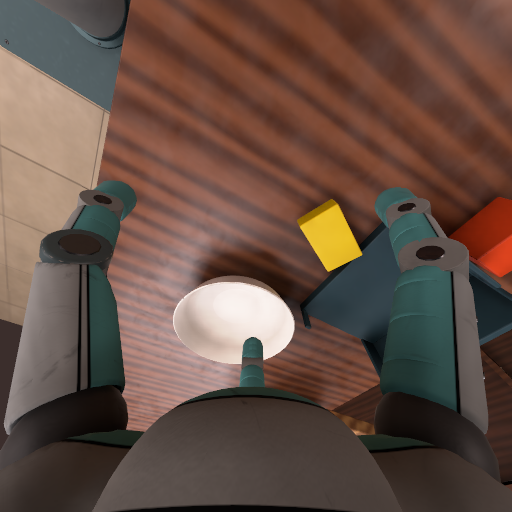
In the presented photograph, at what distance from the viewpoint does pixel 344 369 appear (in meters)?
0.445

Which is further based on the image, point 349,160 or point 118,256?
point 118,256

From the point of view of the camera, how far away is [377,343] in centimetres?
36.5

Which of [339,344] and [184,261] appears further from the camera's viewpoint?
[339,344]

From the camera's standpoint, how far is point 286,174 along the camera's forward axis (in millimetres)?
236

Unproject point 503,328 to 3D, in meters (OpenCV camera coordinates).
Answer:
(0.297, 0.087, 0.241)

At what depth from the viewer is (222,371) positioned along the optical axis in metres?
0.454

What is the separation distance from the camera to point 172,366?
446 mm

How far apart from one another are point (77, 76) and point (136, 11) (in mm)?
737

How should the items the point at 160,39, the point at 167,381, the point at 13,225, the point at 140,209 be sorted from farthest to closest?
the point at 13,225 > the point at 167,381 > the point at 140,209 > the point at 160,39

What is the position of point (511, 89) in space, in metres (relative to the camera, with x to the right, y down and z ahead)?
(0.247, -0.161, 0.194)

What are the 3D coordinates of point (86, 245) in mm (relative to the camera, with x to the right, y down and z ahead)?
(-68, -4, 80)

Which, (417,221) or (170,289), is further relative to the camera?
(170,289)

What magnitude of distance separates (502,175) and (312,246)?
230 mm

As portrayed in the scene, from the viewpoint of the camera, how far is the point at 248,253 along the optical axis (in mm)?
292

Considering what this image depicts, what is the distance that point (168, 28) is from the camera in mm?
175

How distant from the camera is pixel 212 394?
1.31 inches

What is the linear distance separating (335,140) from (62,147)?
1.368 metres

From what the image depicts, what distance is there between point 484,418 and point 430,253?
0.053 meters

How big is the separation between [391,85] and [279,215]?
0.539 feet

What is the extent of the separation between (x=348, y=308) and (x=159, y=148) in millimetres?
345

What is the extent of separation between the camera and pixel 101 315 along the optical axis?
0.065 m

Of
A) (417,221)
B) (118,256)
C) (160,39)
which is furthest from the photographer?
(118,256)
